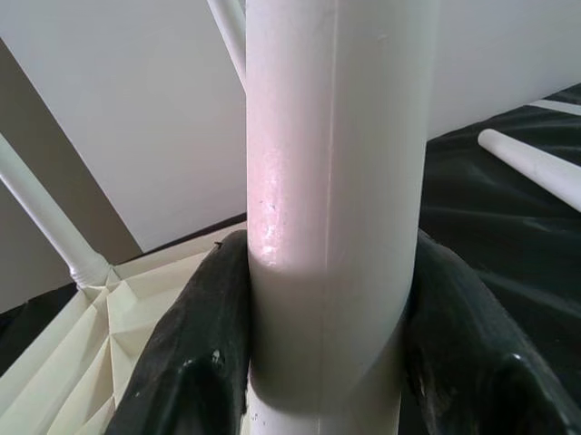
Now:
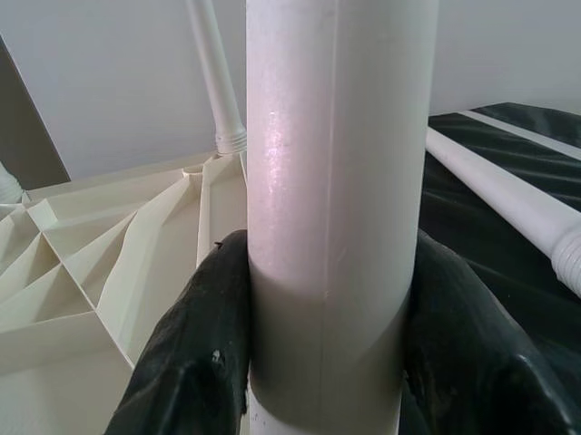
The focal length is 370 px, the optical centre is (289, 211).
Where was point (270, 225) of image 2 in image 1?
moved
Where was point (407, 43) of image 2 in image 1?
on the gripper
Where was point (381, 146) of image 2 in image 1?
moved
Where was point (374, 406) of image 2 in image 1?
on the gripper
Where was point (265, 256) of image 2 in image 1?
moved
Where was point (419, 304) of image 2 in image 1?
on the gripper
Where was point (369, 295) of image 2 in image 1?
moved
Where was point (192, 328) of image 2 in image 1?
on the gripper
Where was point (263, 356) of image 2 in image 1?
on the gripper
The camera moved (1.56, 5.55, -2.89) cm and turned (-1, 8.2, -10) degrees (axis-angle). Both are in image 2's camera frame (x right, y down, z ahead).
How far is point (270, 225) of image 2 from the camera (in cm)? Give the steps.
Same point in image 1: it moved, so can't triangulate
Estimated depth ~ 6.8 cm
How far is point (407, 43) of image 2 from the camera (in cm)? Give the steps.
Same point in image 1: it moves with the camera, so can't triangulate
Estimated depth ~ 6.0 cm
